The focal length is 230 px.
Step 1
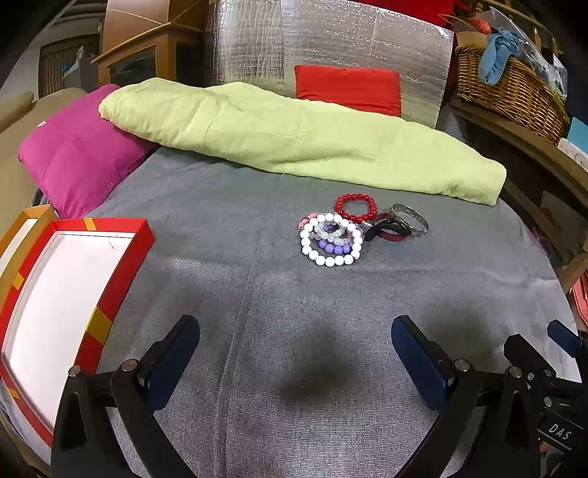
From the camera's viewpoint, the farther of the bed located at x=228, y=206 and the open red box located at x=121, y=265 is the bed.
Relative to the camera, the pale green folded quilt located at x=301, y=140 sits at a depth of 32.5 cm.
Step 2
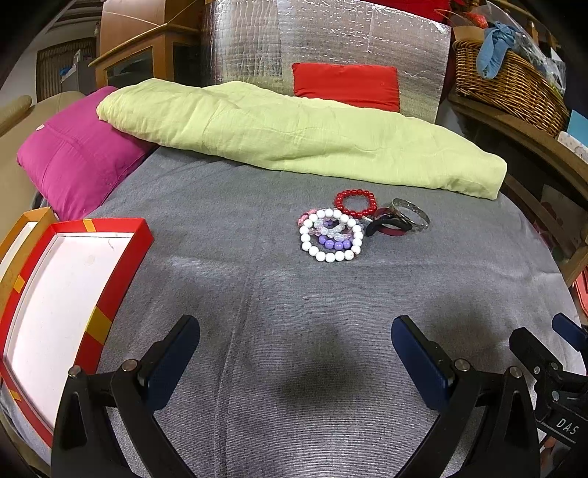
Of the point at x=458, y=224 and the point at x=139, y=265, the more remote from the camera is the point at x=458, y=224.
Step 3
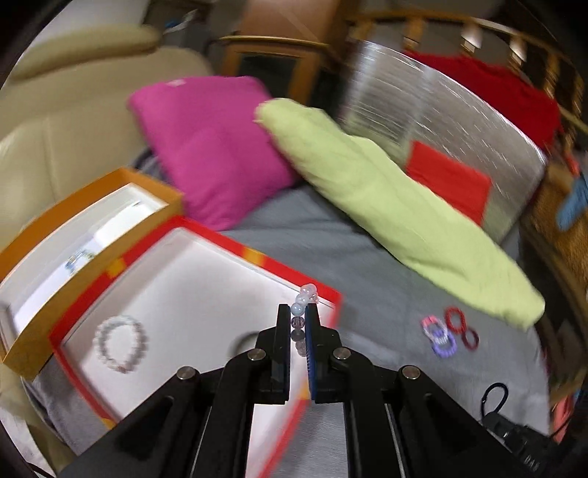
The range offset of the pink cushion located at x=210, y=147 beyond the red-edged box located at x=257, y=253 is 4.7 cm.
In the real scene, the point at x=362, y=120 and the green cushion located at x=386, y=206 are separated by 66.2 cm, point to point.
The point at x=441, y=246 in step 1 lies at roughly 25.0 cm from the camera.
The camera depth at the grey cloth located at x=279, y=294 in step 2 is 19.0 cm.
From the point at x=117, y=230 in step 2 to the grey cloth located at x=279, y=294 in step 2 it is 21.9 cm.
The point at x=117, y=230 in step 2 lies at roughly 21.7 cm from the camera.
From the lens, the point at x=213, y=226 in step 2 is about 25.1 cm away.
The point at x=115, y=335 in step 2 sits 14.3 cm from the camera.
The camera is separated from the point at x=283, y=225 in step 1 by 26.2 cm.
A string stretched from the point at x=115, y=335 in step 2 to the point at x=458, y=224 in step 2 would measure 44.8 cm.
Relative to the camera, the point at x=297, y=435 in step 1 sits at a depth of 11.1 cm.
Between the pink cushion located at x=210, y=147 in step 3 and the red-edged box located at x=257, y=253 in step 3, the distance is 20.7 cm.
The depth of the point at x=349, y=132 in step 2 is 33.3 cm.
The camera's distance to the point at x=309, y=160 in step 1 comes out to 35.0 cm.
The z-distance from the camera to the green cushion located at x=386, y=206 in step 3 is 37.6 cm.
